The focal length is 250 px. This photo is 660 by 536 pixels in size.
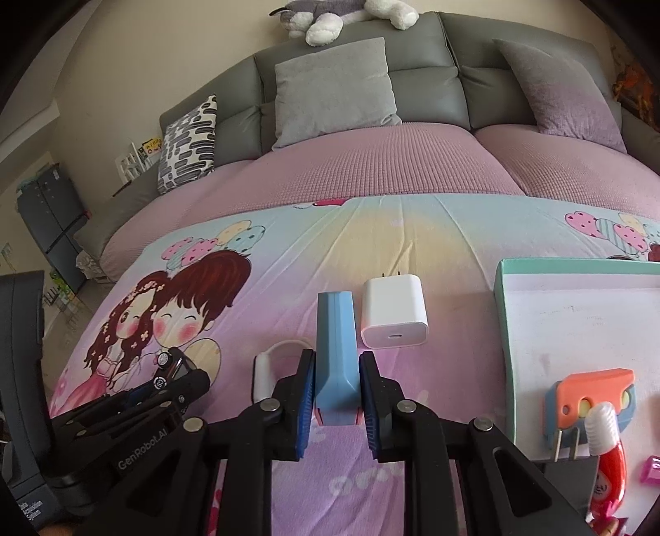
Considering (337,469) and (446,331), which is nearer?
(337,469)

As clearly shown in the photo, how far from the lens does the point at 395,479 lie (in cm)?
10.7

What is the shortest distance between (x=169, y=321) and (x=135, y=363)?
0.069m

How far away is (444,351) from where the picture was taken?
0.491ft

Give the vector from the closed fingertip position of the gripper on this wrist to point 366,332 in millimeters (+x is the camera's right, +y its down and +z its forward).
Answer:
(19, -11, 25)

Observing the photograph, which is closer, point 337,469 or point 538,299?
point 337,469

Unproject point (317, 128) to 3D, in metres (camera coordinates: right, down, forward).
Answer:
(-0.052, -0.482, 0.638)

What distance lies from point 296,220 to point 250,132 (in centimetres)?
84.7

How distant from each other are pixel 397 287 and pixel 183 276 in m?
0.276

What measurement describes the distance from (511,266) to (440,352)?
0.078m

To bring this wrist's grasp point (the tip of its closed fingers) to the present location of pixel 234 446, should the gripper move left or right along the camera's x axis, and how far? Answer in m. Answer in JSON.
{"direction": "left", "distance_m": 0.029}

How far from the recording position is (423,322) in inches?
5.75

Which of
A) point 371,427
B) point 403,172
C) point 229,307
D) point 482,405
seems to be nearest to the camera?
point 371,427

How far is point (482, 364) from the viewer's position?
0.442ft

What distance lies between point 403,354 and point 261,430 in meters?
0.114

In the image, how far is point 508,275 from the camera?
0.147 meters

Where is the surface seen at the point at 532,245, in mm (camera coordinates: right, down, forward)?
(183, -43, 180)

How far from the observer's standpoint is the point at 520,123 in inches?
19.85

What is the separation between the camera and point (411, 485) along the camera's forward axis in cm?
4.6

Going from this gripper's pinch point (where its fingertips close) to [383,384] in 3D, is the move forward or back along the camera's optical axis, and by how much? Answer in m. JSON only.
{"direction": "back", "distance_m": 0.040}

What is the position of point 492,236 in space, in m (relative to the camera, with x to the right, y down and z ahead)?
(0.149, -0.052, 0.203)

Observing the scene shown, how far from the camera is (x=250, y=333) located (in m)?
0.203

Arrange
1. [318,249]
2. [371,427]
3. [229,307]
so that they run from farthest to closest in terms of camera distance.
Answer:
1. [318,249]
2. [229,307]
3. [371,427]

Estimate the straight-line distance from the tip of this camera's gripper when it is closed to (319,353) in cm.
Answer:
2.5

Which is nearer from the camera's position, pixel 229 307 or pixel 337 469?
pixel 337 469

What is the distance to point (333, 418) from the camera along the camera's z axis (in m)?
0.103

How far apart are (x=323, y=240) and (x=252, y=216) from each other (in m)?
0.171
